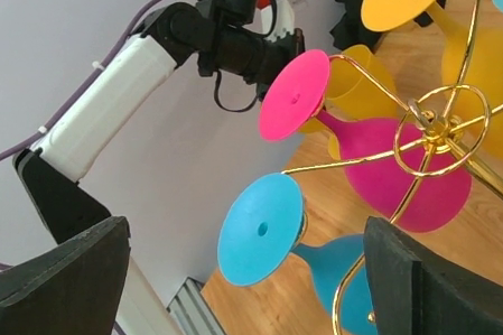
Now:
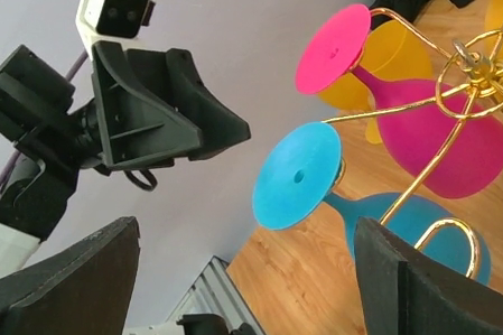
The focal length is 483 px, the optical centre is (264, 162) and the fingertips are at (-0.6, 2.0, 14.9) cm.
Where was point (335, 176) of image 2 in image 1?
[299, 230]
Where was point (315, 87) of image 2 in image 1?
[278, 135]
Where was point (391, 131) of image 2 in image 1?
[355, 172]
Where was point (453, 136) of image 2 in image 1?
[411, 193]
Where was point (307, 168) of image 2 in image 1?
[270, 220]
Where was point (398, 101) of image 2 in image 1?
[360, 145]
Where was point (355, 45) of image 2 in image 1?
[316, 93]
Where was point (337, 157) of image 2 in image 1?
[299, 211]
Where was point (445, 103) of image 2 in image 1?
[403, 158]
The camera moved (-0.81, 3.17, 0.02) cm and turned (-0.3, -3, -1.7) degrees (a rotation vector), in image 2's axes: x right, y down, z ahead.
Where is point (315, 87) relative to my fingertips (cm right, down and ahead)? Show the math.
In image 1: (278, 135)
Lens distortion: small
With the camera's turn undone = (278, 135) rotated by (0.3, 3, 1.7) degrees = (304, 133)
Parallax in y = 133 - 87 = 46 px
Pixels from centre = 133 - 162 = -29 px
Depth = (focal length * move down - pixels from centre * move ahead) / parallax = (483 * 3.17 - (-29) * 0.02) / 46 = (1531.11 - (-0.58)) / 46 = 1531.69 / 46 = 33.3 cm
Right of the camera = (x - centre x) * depth / focal length = (315 - 264) * 33.3 / 483 = 3.5 cm
Down from the camera = (y - centre y) * depth / focal length = (87 - 162) * 33.3 / 483 = -5.2 cm
Offset = (right, down, depth) - fingertips = (3.5, -5.2, 33.3) - (-0.6, 2.0, 14.9) = (4.1, -7.2, 18.4) cm
If I closed now, would that point be between the fingertips? no
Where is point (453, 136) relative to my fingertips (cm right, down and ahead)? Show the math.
In image 1: (411, 193)
Lens distortion: small
With the camera's turn undone = (411, 193) rotated by (0.3, 3, 1.7) degrees = (438, 196)
Parallax in y = 196 - 136 = 60 px
Pixels from centre = 196 - 162 = 34 px
Depth = (focal length * move down - pixels from centre * move ahead) / parallax = (483 * 3.17 - 34 * 0.02) / 60 = (1531.11 - 0.68) / 60 = 1530.43 / 60 = 25.5 cm
Right of the camera = (x - centre x) * depth / focal length = (453 - 264) * 25.5 / 483 = 10.0 cm
Down from the camera = (y - centre y) * depth / focal length = (136 - 162) * 25.5 / 483 = -1.4 cm
Offset = (right, down, depth) - fingertips = (10.0, -1.4, 25.5) - (-0.6, 2.0, 14.9) = (10.6, -3.4, 10.6) cm
If I closed now, would that point be between the fingertips? no
